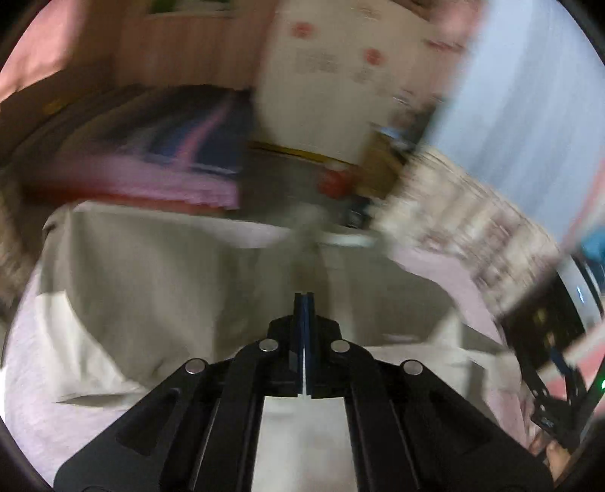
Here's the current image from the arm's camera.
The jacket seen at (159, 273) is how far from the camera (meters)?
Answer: 0.306
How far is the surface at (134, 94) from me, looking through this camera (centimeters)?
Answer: 166.3
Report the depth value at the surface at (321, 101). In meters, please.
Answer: 2.093
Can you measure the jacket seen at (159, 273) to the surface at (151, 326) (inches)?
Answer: 3.6
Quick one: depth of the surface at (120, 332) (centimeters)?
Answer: 22.0
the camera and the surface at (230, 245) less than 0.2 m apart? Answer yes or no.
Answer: No
